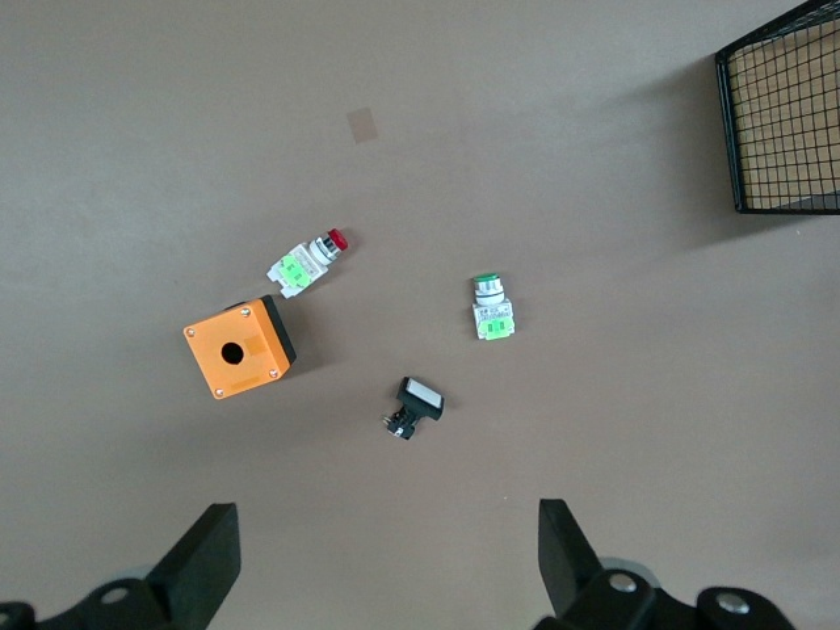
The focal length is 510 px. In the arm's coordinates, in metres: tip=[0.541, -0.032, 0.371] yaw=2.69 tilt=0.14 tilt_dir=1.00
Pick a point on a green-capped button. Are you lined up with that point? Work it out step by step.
Green-capped button: pixel (491, 310)
Going straight down, the gripper lands at: (419, 297)
Error right in the image ≈ 0.072 m
Error up in the image ≈ -0.009 m
Image right, in the arm's axes = (cos(yaw), sin(yaw)) = (cos(2.69), sin(2.69)) = (-0.900, 0.436)
Image up, in the arm's axes = (-sin(yaw), cos(yaw)) = (-0.436, -0.900)
Move = error right · image right + error up · image up = 0.072 · (-0.900, 0.436) + (-0.009) · (-0.436, -0.900) = (-0.061, 0.039) m
Goal = tip + move = (0.541, -0.032) + (-0.061, 0.039) = (0.480, 0.007) m
Distance to move = √((-0.061)² + 0.039²) = 0.072 m
Lined up (within 0.02 m)? 0.072 ≥ 0.02, so no
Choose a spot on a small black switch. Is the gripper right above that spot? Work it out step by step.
Small black switch: pixel (416, 407)
Going straight down, the gripper lands at: (419, 297)
Error right in the image ≈ -0.005 m
Error up in the image ≈ -0.109 m
Image right, in the arm's axes = (cos(yaw), sin(yaw)) = (cos(2.69), sin(2.69)) = (-0.900, 0.436)
Image up, in the arm's axes = (-sin(yaw), cos(yaw)) = (-0.436, -0.900)
Move = error right · image right + error up · image up = -0.005 · (-0.900, 0.436) + (-0.109) · (-0.436, -0.900) = (0.052, 0.096) m
Goal = tip + move = (0.541, -0.032) + (0.052, 0.096) = (0.593, 0.064) m
Distance to move = √(0.052² + 0.096²) = 0.109 m
Lined up (within 0.02 m)? 0.109 ≥ 0.02, so no
